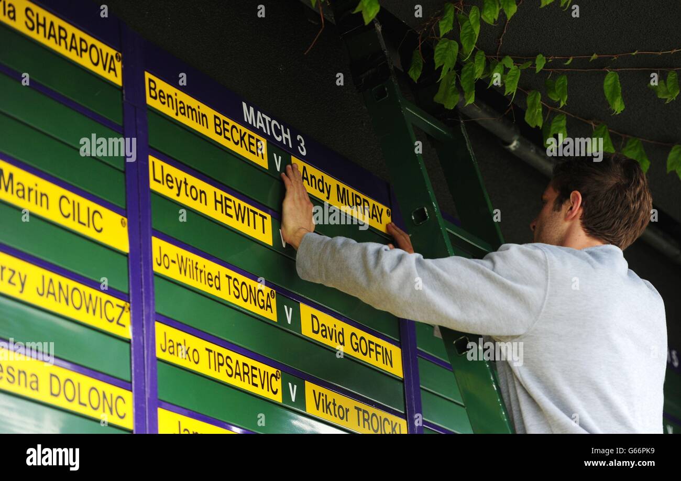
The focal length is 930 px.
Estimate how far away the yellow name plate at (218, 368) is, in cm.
290.0
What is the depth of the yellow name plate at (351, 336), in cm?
352.1
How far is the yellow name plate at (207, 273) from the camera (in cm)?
297.1
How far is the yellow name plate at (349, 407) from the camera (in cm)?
339.1
